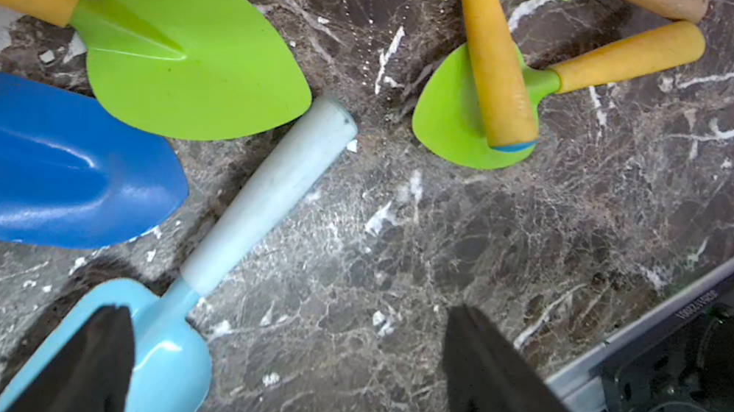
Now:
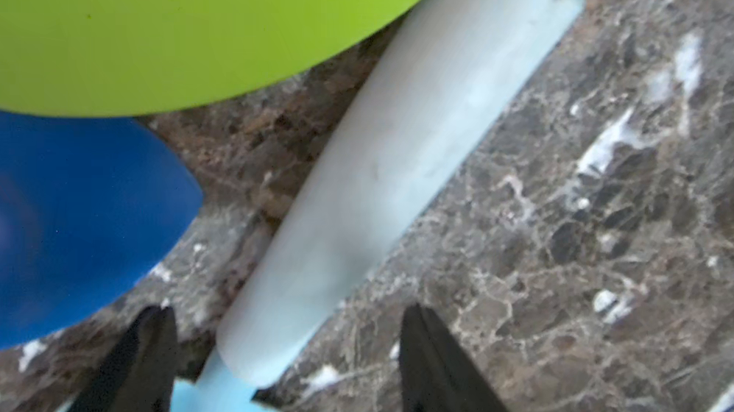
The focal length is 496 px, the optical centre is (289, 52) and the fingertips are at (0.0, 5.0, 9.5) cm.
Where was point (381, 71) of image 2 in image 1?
[279, 144]
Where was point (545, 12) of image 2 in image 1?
[341, 127]
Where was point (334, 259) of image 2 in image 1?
[247, 225]
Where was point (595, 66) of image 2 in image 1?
[373, 175]
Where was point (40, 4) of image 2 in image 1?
[150, 84]
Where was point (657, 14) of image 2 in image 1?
[401, 156]
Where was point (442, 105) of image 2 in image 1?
[302, 157]
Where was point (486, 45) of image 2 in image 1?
[319, 135]
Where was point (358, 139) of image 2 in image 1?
[266, 170]
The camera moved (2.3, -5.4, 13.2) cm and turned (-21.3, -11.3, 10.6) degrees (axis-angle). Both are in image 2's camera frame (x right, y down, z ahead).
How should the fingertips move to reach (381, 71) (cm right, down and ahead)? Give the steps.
In image 1: (279, 144)
Lens distortion: small, but non-square pixels can throw off triangulation
Estimated depth ≈ 9.9 cm
Right of the camera = (x - centre x) * depth / focal length = (381 - 289) * 9.9 / 496 = 1.8 cm
Down from the camera = (y - centre y) * depth / focal length = (71 - 52) * 9.9 / 496 = 0.4 cm
Offset = (right, down, depth) - fingertips = (1.8, 0.4, 9.9) - (0.0, 5.0, 9.5) = (1.8, -4.6, 0.4) cm
Would the fingertips close on that exact spot? no
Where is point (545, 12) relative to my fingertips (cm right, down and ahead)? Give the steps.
In image 1: (341, 127)
Lens distortion: small
Without the rotation = (341, 127) rotated by (21.3, 11.3, -10.6) degrees = (442, -81)
Disparity in x = 442 - 545 = -103 px
Pixels from centre = 442 - 289 = 153 px
Depth = (focal length * move right - pixels from centre * move ahead) / disparity = (496 * 2.3 - 153 * 13.2) / (-103) = (1140.8 - 2019.6) / (-103) = -878.8 / (-103) = 8.5 cm
Right of the camera = (x - centre x) * depth / focal length = (545 - 289) * 8.5 / 496 = 4.4 cm
Down from the camera = (y - centre y) * depth / focal length = (12 - 52) * 8.5 / 496 = -0.7 cm
Offset = (right, down, depth) - fingertips = (4.4, -0.7, 8.5) - (0.0, 5.0, 9.5) = (4.4, -5.7, -1.0) cm
Would the fingertips close on that exact spot? no
